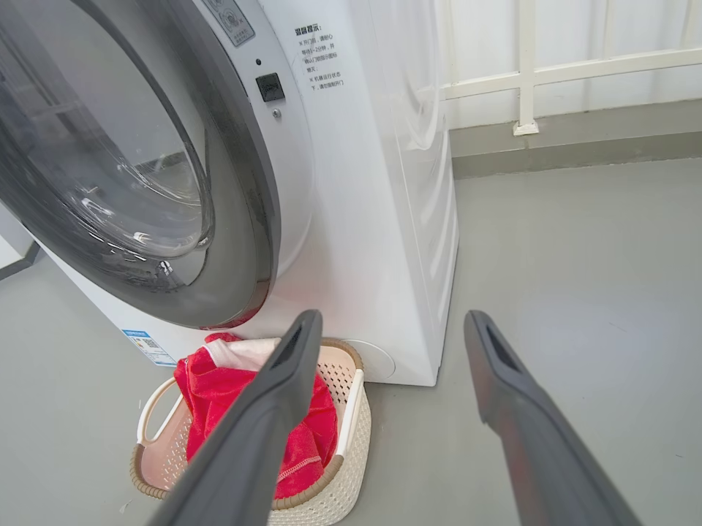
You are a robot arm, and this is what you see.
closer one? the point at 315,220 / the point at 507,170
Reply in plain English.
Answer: The point at 315,220 is nearer.
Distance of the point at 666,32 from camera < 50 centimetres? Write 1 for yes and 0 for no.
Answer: 0
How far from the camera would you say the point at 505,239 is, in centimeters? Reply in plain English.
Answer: It's about 82.8 centimetres away.
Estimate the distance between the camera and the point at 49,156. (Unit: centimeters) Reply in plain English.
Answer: Maybe 49.1 centimetres.
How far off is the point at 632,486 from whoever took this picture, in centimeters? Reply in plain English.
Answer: The depth is 37.8 centimetres.
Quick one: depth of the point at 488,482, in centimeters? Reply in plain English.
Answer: I'd estimate 43.0 centimetres.
